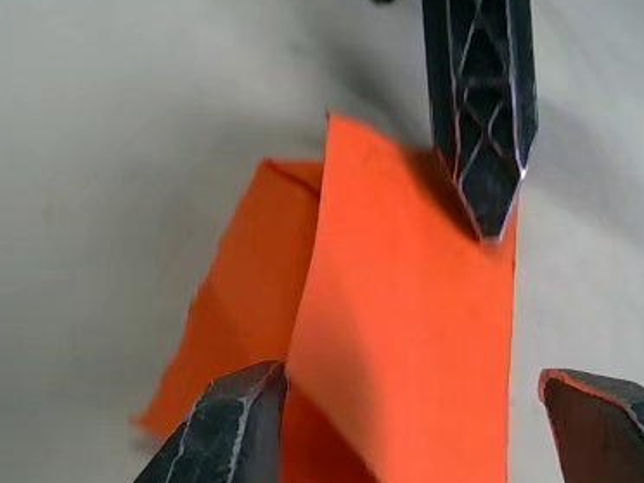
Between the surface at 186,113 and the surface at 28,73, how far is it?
About 1.3 in apart.
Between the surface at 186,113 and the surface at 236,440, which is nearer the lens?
the surface at 236,440
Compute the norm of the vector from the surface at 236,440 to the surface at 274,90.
Looks like 5.2 in.
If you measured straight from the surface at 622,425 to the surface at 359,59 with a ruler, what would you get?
~6.4 in
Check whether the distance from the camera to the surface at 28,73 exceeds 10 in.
no
